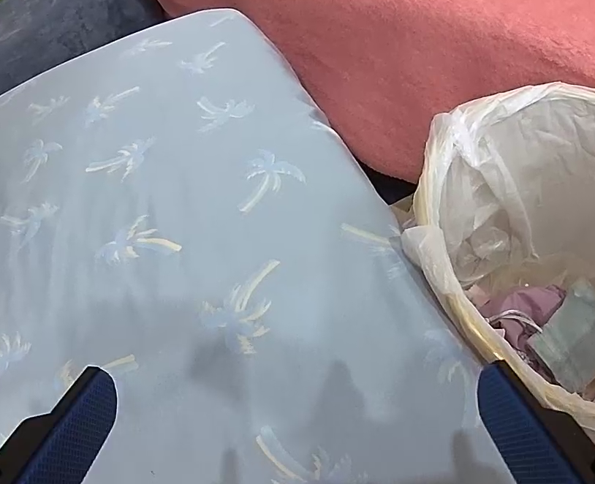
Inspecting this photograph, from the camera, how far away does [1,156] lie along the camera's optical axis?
353 mm

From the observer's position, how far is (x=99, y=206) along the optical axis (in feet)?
0.966

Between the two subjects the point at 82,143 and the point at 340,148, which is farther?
the point at 82,143

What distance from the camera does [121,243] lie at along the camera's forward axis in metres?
0.271

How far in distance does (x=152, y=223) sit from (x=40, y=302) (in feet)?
0.300

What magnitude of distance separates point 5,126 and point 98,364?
310 mm

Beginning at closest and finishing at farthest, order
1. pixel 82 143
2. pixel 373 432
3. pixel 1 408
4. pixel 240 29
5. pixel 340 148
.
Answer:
1. pixel 373 432
2. pixel 1 408
3. pixel 340 148
4. pixel 82 143
5. pixel 240 29

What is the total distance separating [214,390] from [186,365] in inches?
0.83

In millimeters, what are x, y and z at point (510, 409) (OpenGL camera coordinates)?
(50, -39, -92)

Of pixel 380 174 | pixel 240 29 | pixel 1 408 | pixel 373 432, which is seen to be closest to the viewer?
pixel 373 432

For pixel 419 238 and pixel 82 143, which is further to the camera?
pixel 82 143

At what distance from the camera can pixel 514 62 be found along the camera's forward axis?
323mm

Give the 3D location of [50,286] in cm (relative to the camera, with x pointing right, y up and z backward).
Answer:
(-16.0, -2.9, -25.9)

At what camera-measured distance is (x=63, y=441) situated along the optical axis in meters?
0.081

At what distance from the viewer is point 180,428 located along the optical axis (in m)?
0.200

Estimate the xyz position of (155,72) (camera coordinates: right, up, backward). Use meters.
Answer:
(-0.133, 0.159, -0.387)

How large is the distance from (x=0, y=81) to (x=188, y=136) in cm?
49.2

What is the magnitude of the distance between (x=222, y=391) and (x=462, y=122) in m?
0.216

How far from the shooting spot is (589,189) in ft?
1.089

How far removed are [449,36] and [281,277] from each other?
10.57 inches

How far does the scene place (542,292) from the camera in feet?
1.096

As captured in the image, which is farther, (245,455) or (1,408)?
(1,408)

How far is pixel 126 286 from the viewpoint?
0.827ft
